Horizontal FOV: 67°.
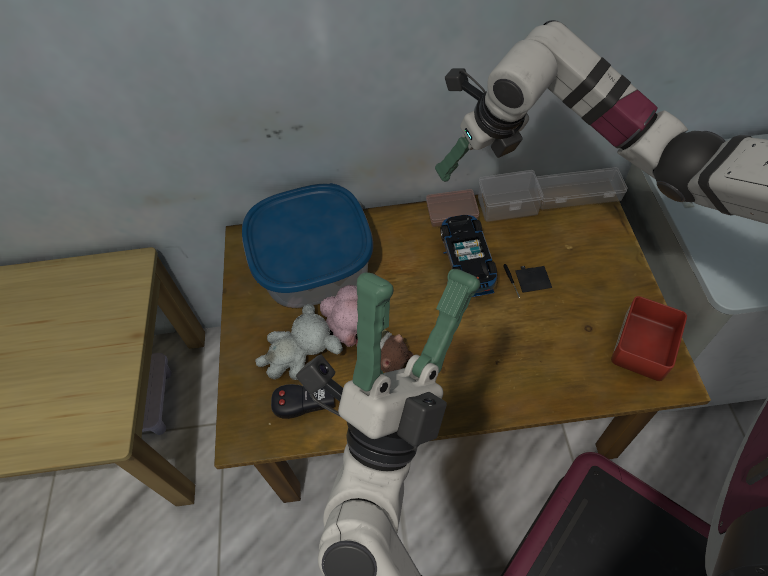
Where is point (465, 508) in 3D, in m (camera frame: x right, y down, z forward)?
(0.179, 0.483, 1.281)

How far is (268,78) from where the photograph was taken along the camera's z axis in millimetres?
970

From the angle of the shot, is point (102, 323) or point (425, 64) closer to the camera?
point (425, 64)

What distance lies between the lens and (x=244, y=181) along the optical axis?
3.785 feet

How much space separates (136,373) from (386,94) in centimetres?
68.9

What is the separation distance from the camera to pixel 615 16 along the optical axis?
950 mm

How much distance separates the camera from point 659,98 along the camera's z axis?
3.615 feet

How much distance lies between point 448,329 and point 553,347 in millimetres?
583

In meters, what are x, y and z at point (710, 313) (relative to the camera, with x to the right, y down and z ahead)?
(0.566, 0.044, 1.012)

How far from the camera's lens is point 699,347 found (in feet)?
3.58

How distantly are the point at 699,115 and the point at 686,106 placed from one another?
4.5 cm

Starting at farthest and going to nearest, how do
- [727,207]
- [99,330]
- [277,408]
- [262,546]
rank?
1. [262,546]
2. [99,330]
3. [277,408]
4. [727,207]

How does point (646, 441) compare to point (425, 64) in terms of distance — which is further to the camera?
point (646, 441)

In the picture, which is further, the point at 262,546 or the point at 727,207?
the point at 262,546

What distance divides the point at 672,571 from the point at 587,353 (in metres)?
0.38

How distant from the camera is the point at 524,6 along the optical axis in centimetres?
91.7

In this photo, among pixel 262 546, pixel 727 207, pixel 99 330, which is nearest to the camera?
pixel 727 207

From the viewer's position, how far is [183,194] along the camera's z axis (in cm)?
116.3

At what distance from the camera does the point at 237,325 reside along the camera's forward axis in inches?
43.57

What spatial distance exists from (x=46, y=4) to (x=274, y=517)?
1.05 m

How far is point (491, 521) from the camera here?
49.72 inches

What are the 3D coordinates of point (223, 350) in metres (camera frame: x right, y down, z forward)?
(-0.296, 0.115, 1.078)

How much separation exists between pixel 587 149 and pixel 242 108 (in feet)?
2.24
